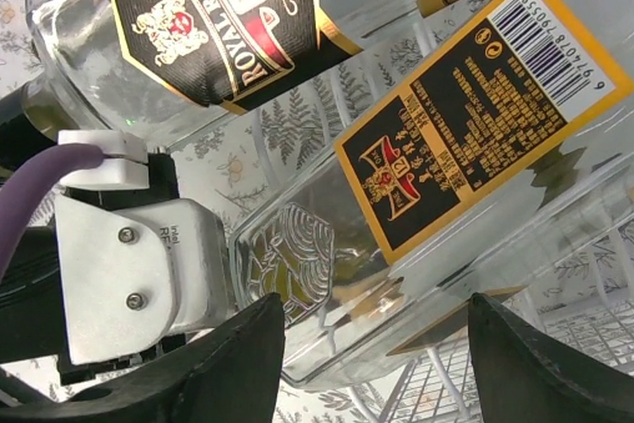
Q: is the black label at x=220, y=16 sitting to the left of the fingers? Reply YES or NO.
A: YES
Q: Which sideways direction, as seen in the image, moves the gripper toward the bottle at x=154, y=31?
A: Left
